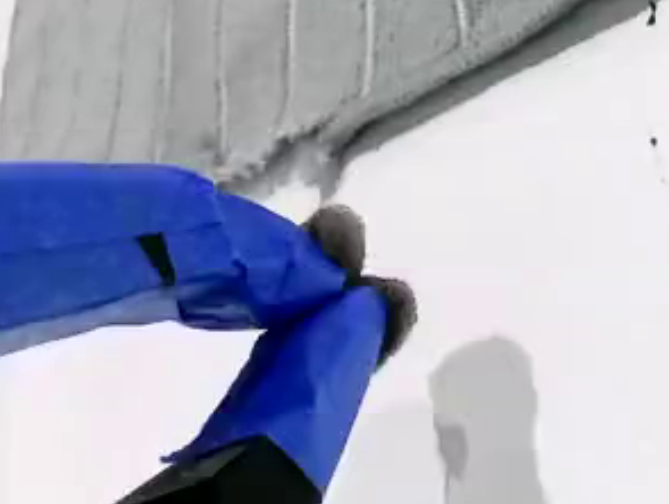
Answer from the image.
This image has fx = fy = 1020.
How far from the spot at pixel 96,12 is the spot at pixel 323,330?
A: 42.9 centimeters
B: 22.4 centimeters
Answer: B: 22.4 centimeters
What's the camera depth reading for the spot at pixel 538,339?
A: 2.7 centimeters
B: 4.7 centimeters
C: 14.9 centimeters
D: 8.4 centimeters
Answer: C: 14.9 centimeters
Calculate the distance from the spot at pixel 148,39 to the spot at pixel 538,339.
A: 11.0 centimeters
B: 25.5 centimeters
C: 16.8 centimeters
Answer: C: 16.8 centimeters
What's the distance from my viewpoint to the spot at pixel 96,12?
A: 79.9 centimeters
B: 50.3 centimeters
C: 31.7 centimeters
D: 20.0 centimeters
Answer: C: 31.7 centimeters
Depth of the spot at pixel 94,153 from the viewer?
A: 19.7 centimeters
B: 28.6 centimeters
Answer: B: 28.6 centimeters
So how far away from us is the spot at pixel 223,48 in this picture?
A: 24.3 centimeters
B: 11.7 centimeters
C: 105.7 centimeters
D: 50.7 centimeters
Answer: A: 24.3 centimeters
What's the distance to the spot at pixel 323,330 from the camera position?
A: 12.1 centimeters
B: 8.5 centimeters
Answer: A: 12.1 centimeters
